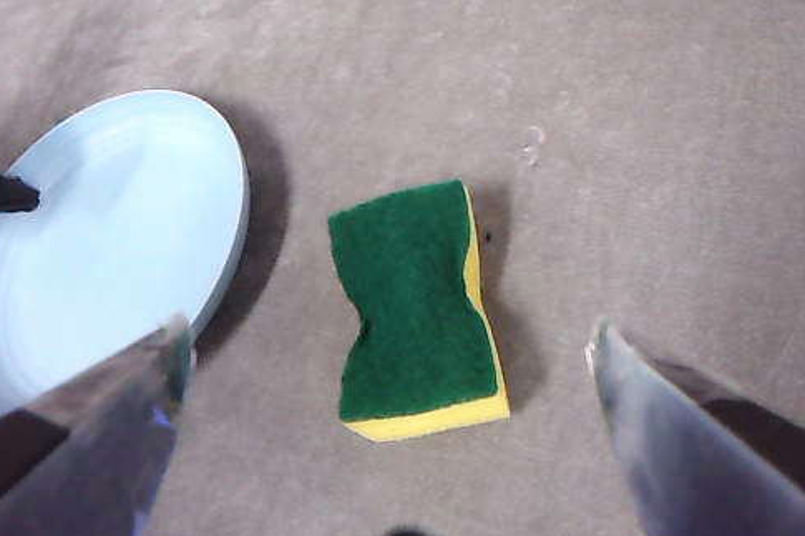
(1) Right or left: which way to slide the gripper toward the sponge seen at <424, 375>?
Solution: right
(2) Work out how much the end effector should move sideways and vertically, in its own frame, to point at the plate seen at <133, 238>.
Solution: left by 14.7 cm; down by 10.4 cm
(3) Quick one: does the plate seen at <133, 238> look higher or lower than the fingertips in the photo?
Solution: higher
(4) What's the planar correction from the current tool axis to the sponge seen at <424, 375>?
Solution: right by 1.2 cm; down by 9.8 cm
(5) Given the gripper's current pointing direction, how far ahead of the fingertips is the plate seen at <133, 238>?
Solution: 27.3 cm
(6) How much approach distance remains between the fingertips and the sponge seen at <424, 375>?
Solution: 13.0 cm
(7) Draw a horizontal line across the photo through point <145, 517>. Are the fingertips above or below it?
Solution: above
